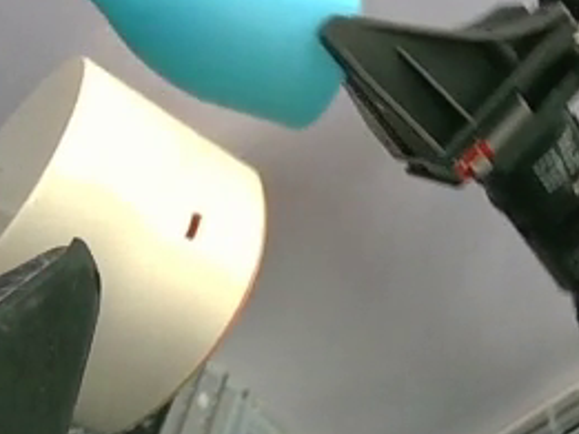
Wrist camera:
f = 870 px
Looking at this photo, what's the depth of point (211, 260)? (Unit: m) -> about 0.613 m
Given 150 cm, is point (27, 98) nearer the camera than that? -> yes
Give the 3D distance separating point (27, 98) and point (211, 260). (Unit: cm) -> about 27.2 cm
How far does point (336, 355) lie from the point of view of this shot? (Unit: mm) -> about 911 mm
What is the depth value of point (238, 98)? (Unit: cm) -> about 39.6 cm
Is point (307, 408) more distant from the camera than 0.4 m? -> yes
